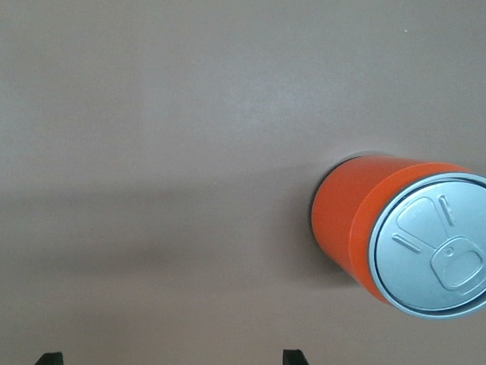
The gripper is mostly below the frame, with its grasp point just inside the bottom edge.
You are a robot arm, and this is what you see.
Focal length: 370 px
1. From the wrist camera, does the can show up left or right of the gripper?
Right.
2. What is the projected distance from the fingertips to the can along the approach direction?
0.232 m.
